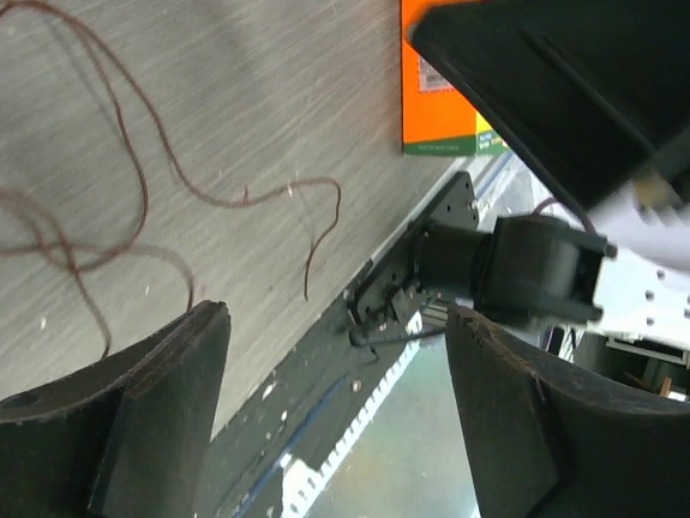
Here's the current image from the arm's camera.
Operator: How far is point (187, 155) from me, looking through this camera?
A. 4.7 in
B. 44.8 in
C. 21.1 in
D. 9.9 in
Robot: D
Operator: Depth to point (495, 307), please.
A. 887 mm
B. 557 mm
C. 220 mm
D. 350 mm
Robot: D
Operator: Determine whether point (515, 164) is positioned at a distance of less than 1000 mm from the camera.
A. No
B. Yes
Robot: B
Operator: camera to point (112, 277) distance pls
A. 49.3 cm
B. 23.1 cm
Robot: B
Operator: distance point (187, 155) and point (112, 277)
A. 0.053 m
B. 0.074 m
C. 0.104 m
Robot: B
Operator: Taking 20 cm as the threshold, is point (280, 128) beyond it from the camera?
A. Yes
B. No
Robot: A
